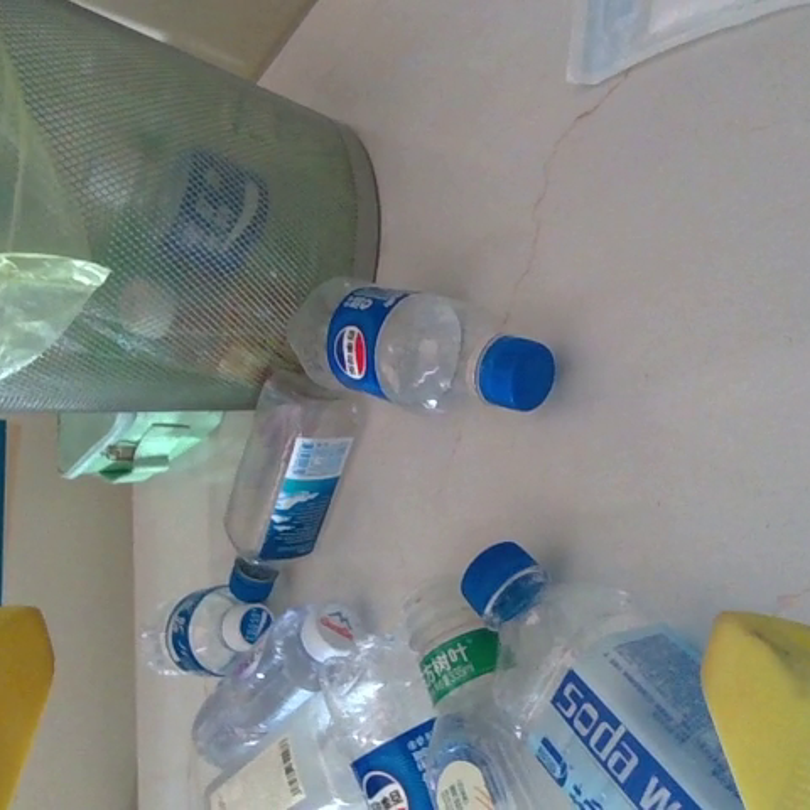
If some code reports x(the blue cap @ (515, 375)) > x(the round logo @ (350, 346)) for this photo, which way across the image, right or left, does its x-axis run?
Right.
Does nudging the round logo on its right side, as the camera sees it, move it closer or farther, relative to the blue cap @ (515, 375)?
Farther.
